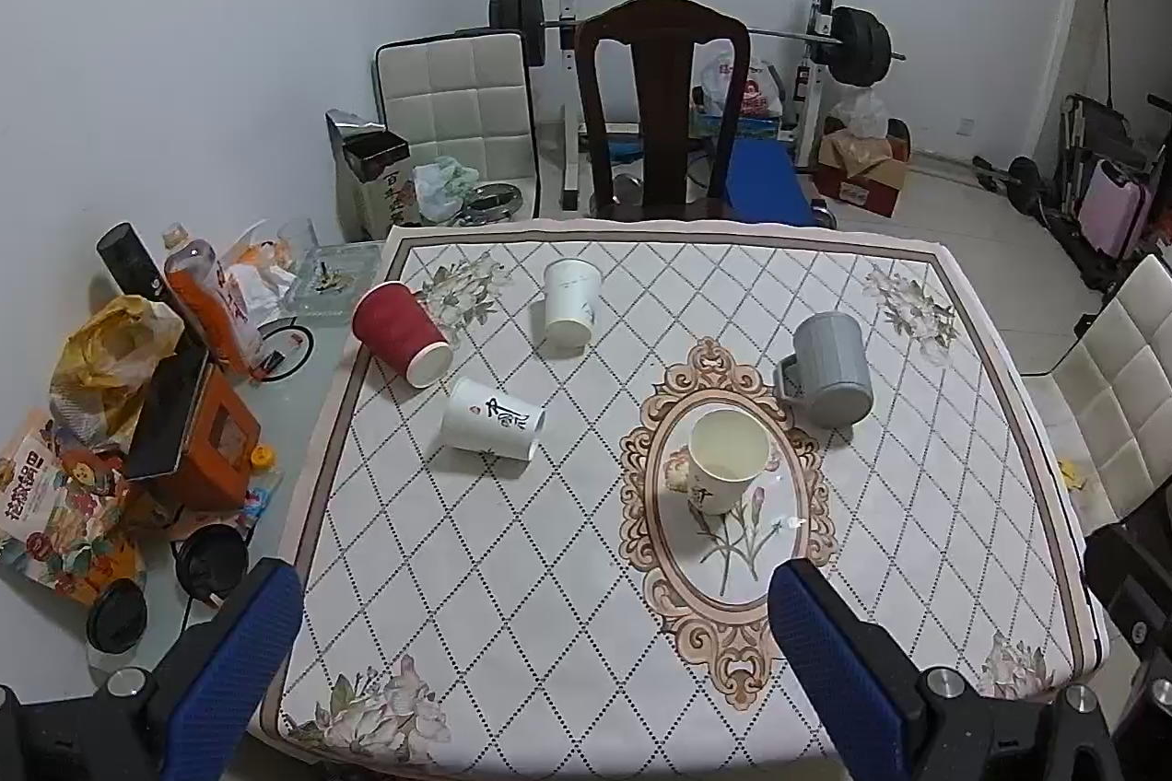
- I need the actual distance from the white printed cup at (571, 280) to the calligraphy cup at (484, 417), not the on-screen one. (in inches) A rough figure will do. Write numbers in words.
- eight inches
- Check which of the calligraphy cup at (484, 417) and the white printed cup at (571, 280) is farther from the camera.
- the white printed cup
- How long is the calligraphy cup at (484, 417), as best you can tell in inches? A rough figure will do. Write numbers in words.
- four inches
